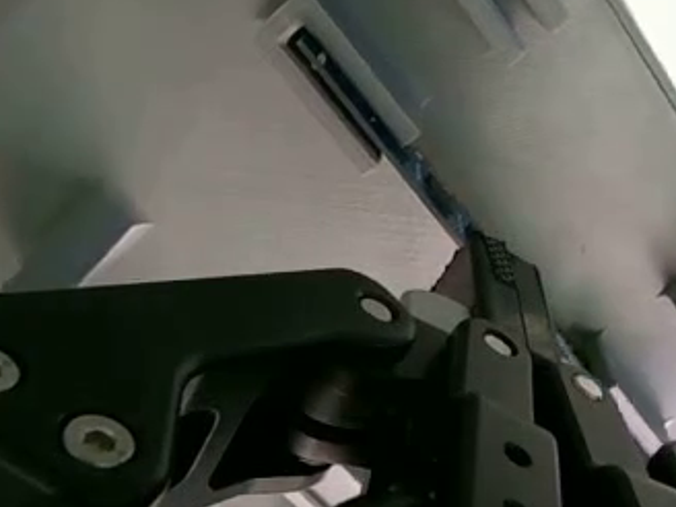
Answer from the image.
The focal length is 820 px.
what's the real distance the point at (423, 139) to the point at (15, 180)
Use centimeters.
=> The distance of the point at (423, 139) from the point at (15, 180) is about 9.7 centimeters.
Camera-to-point at (145, 433) range? Use centimeters.
=> From the viewpoint of this photo, the point at (145, 433) is 8.0 centimeters away.
If I drew a straight line from the point at (376, 248) to the point at (310, 157), how long would it be? Use centimeters.
=> The vector from the point at (376, 248) to the point at (310, 157) has a length of 2.7 centimeters.
Give me the range from the camera to the point at (425, 81). Use centimeters.
=> The distance between the lens and the point at (425, 81) is 18.6 centimeters.
Please tell me the depth of the point at (347, 48) as seen from the camera. Use centimeters.
=> The point at (347, 48) is at a depth of 16.1 centimeters.
Guess how far the point at (15, 180) is from the lens. Use centimeters.
=> The distance between the lens and the point at (15, 180) is 20.6 centimeters.
